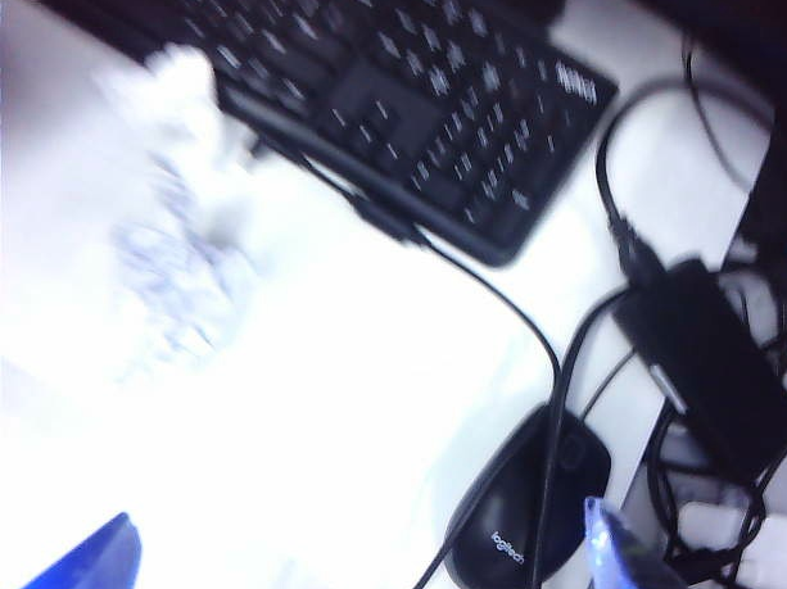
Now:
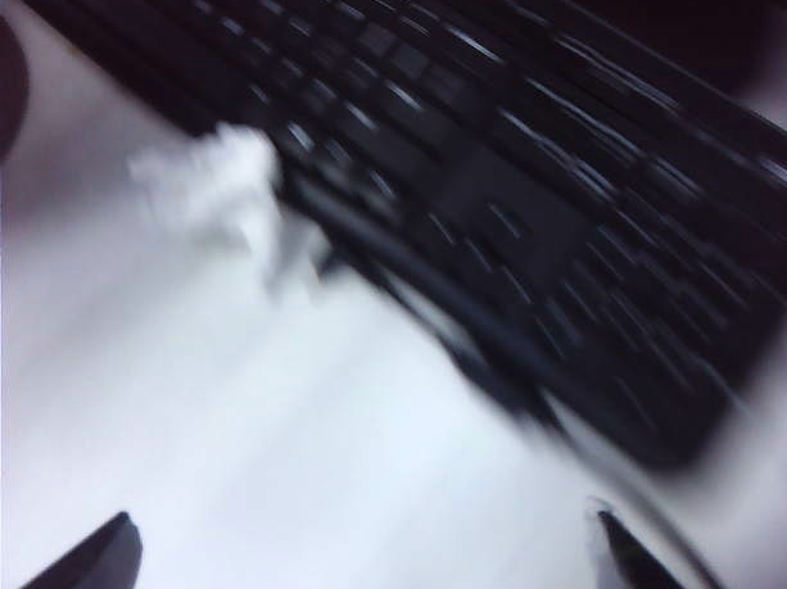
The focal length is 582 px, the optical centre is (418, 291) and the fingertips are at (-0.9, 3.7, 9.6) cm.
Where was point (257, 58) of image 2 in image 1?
[191, 3]
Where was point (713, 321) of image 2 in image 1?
[523, 170]
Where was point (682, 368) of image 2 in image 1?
[506, 201]
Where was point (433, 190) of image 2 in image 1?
[330, 92]
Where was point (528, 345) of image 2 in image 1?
[405, 194]
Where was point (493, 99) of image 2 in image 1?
[369, 28]
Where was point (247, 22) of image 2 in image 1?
out of view
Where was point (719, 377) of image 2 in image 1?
[530, 205]
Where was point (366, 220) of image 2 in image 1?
[282, 114]
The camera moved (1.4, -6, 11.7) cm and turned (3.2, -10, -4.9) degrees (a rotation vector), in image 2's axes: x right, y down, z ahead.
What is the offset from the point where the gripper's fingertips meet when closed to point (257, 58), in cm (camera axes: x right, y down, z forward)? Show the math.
Same point in image 1: (191, 3)
Lens distortion: small
Corrected for the turn = (191, 3) rotated by (-3.2, 10, 4.9) degrees = (327, 42)
Disparity in x = 327 − 257 = 70 px
Pixels from centre = 327 − 418 = -91 px
Depth = (focal length × move right − pixels from centre × move ahead) ÷ disparity = (582 × 1.4 − (-91) × 11.7) ÷ 70 = (814.8 − (-1064.7)) ÷ 70 = 1879.5 ÷ 70 = 26.9 cm
Right of the camera = (x − centre x) × depth ÷ focal length = (257 − 418) × 26.9 ÷ 582 = -7.4 cm
Down from the camera = (y − centre y) × depth ÷ focal length = (58 − 291) × 26.9 ÷ 582 = -10.8 cm
From the fingertips = (right, down, depth) − fingertips = (-7.4, -10.8, 26.9) − (-0.9, 3.7, 9.6) = (-6.5, -14.5, 17.3) cm
Between the fingers? no
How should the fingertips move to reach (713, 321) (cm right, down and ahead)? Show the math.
Same point in image 1: (523, 170)
Lens distortion: small
Corrected for the turn = (523, 170) rotated by (-3.2, 10, 4.9) degrees = (640, 213)
Disparity in y = 213 − 321 = -108 px
Pixels from centre = 213 − 291 = -78 px
Depth = (focal length × move down − pixels from centre × move ahead) ÷ disparity = (582 × (-6) − (-78) × 11.7) ÷ (-108) = (-3492 − (-912.6)) ÷ (-108) = -2579.4 ÷ (-108) = 23.9 cm
Right of the camera = (x − centre x) × depth ÷ focal length = (713 − 418) × 23.9 ÷ 582 = 12.1 cm
Down from the camera = (y − centre y) × depth ÷ focal length = (321 − 291) × 23.9 ÷ 582 = 1.2 cm
From the fingertips = (right, down, depth) − fingertips = (12.1, 1.2, 23.9) − (-0.9, 3.7, 9.6) = (13.0, -2.5, 14.3) cm
Between the fingers? no
